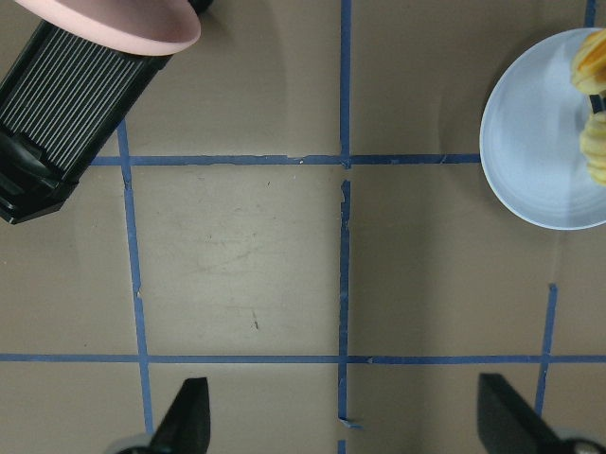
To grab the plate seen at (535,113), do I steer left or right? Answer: right
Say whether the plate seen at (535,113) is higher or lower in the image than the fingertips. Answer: higher
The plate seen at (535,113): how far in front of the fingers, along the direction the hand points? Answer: 31.7 centimetres
